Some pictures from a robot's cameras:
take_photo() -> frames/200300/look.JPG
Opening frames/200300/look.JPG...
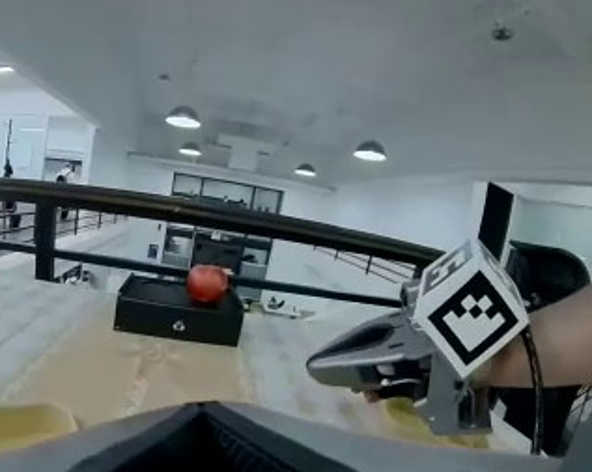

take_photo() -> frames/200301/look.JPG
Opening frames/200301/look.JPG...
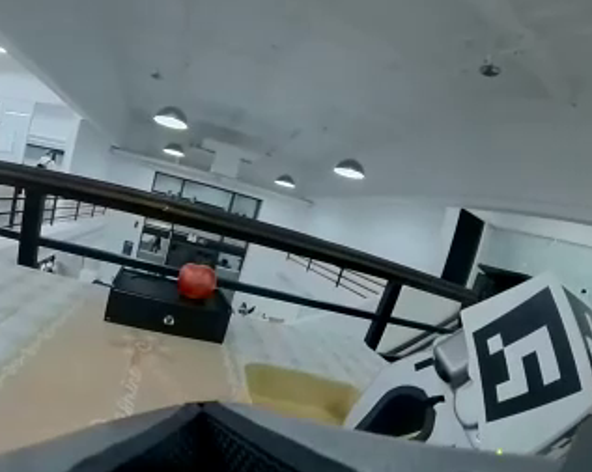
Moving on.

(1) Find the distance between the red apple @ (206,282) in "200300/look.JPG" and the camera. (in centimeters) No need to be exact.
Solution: 52
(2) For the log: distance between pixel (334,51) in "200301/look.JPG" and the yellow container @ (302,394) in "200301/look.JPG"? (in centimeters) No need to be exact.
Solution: 434
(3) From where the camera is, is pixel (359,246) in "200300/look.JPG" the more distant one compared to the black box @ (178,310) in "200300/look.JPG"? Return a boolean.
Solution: true
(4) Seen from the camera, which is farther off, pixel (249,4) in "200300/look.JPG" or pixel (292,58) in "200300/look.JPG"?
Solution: pixel (292,58) in "200300/look.JPG"
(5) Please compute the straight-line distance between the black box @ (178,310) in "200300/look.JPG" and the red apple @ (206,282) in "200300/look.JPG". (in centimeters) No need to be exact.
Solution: 8
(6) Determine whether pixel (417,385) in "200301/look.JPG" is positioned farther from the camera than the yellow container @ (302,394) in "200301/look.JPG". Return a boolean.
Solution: false
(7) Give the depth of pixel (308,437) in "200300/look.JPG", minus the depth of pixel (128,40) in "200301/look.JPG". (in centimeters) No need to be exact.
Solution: -320
